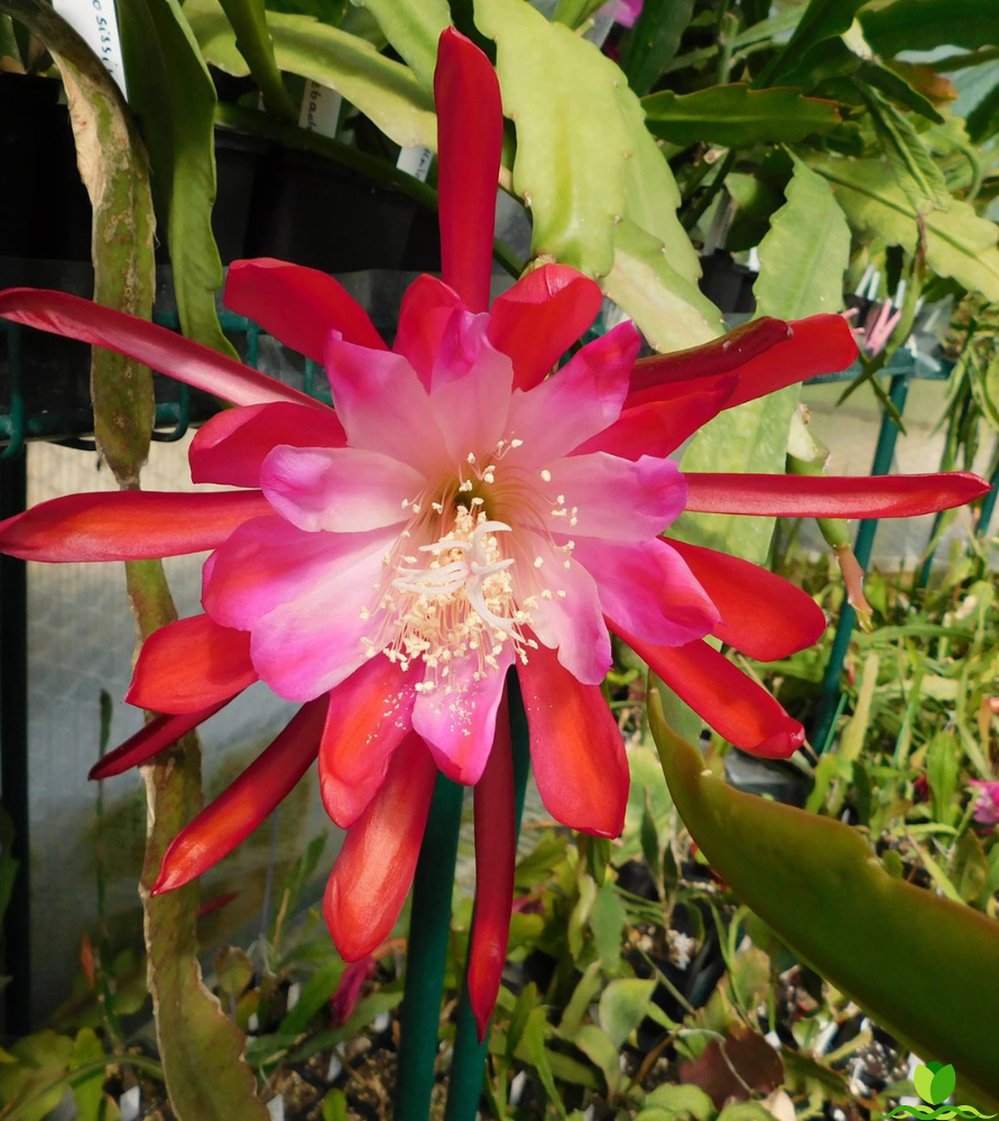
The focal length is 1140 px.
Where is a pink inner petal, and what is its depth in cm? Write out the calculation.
Pixel: (339, 488)
Edge pixels: (260, 481), (418, 493)
Apparent span = sqrt((418 - 260)^2 + (493 - 481)^2) = 158 px
True span: about 2.9 cm
Depth = focal length * true span / apparent span = 1140 * 2.9 / 158 = 20.9 cm
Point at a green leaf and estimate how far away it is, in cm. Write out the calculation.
Pixel: (783, 296)
Edge pixels: (719, 545), (820, 178)
Apparent span = sqrt((820 - 719)^2 + (545 - 178)^2) = 381 px
True span: about 9.8 cm
Depth = focal length * true span / apparent span = 1140 * 9.8 / 381 = 29.3 cm
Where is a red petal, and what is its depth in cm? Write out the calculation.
Pixel: (492, 872)
Edge pixels: (479, 1040), (506, 697)
Apparent span = sqrt((506 - 479)^2 + (1040 - 697)^2) = 344 px
True span: about 7.2 cm
Depth = focal length * true span / apparent span = 1140 * 7.2 / 344 = 23.9 cm
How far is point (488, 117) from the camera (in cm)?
20.6
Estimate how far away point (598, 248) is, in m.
0.23
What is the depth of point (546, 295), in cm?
19.5
